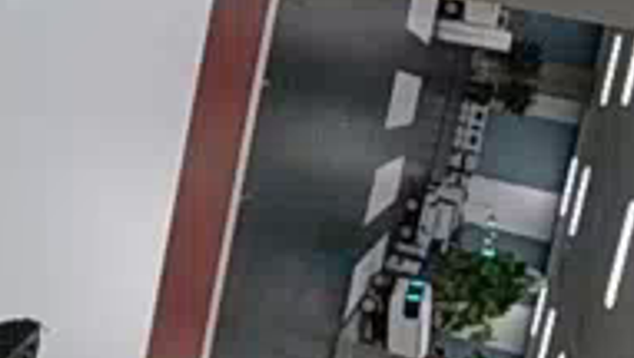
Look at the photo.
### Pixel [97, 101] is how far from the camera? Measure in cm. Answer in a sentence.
From the viewpoint of this photo, pixel [97, 101] is 37.3cm away.

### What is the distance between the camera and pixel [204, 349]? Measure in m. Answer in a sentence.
Pixel [204, 349] sits 3.296m from the camera.

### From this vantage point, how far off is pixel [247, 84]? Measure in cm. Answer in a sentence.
From where the picture was taken, pixel [247, 84] is about 302.8cm away.

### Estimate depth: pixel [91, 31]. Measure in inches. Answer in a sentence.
The z-distance from the camera to pixel [91, 31] is 13.8in.

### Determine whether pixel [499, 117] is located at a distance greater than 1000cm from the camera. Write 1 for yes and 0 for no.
1

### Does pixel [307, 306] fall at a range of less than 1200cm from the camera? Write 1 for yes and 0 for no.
1

